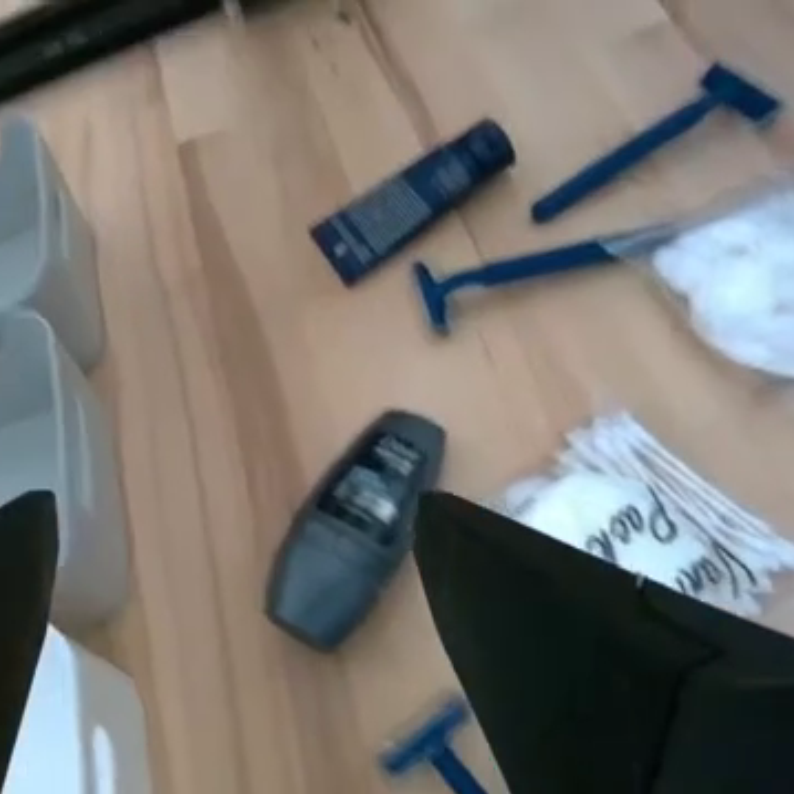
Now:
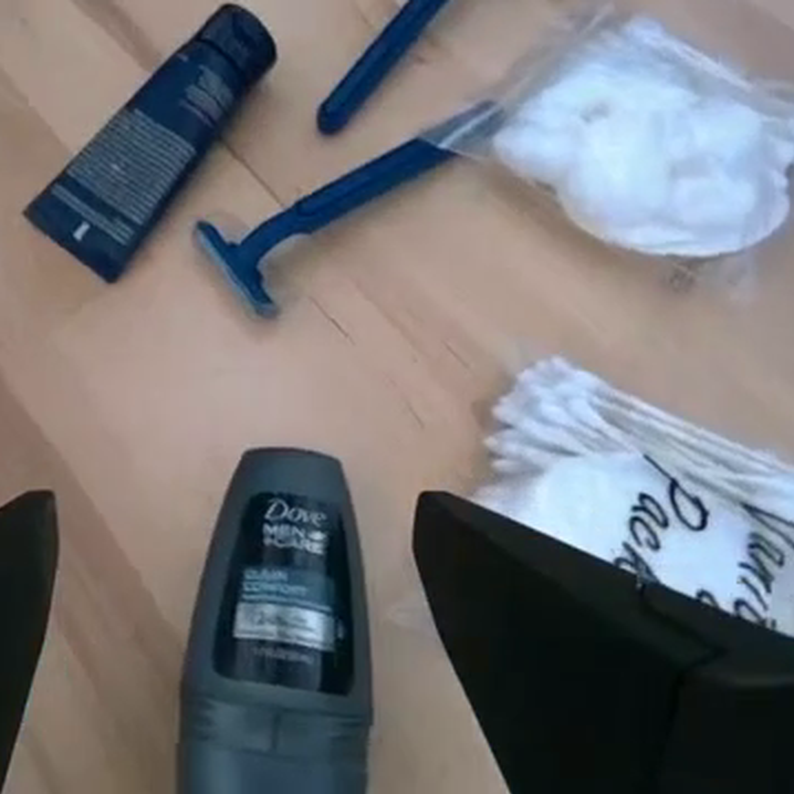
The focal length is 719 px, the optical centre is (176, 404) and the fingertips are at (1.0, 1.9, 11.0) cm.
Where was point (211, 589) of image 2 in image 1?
[333, 471]
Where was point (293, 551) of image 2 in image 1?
[388, 467]
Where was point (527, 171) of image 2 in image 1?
[666, 282]
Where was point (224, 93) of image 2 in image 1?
[464, 178]
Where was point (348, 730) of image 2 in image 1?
[381, 566]
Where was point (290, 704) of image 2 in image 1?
[353, 537]
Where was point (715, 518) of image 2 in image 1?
[680, 539]
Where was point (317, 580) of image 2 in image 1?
[397, 486]
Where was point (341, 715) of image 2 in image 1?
[380, 556]
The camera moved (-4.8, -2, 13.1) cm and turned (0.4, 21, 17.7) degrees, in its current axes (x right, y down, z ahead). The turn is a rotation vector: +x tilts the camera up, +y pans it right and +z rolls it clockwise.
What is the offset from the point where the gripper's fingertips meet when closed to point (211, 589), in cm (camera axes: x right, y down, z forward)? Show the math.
Match in image 1: (333, 471)
Lens distortion: small
Corrected for the turn = (333, 471) rotated by (-0.4, -21, -17.7) degrees = (84, 465)
Shift in x = 84 - 211 = -127 px
Pixels from centre = 84 - 176 = -92 px
Depth = (focal length × move right - pixels from centre × move ahead) / shift = (719 × (-4.8) - (-92) × 13.1) / (-127) = (-3451.2 - (-1205.2)) / (-127) = -2246 / (-127) = 17.7 cm
Right of the camera = (x - centre x) × depth / focal length = (211 - 176) × 17.7 / 719 = 0.9 cm
Down from the camera = (y - centre y) × depth / focal length = (589 - 404) × 17.7 / 719 = 4.6 cm
From the fingertips = (right, down, depth) - fingertips = (0.9, 4.6, 17.7) - (1.0, 1.9, 11.0) = (-0.1, 2.7, 6.7) cm
If I closed now, would that point be between the fingertips? no
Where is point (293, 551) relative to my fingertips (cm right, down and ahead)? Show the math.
Match in image 1: (388, 467)
Lens distortion: small
Corrected for the turn = (388, 467) rotated by (-0.4, -21, -17.7) degrees = (132, 444)
Shift in x = 132 - 293 = -161 px
Pixels from centre = 132 - 176 = -44 px
Depth = (focal length × move right - pixels from centre × move ahead) / shift = (719 × (-4.8) - (-44) × 13.1) / (-161) = (-3451.2 - (-576.4)) / (-161) = -2874.8 / (-161) = 17.9 cm
Right of the camera = (x - centre x) × depth / focal length = (293 - 176) × 17.9 / 719 = 2.9 cm
Down from the camera = (y - centre y) × depth / focal length = (551 - 404) × 17.9 / 719 = 3.7 cm
From the fingertips = (right, down, depth) - fingertips = (2.9, 3.7, 17.9) - (1.0, 1.9, 11.0) = (1.9, 1.8, 6.9) cm
If I closed now, would that point be between the fingertips? no
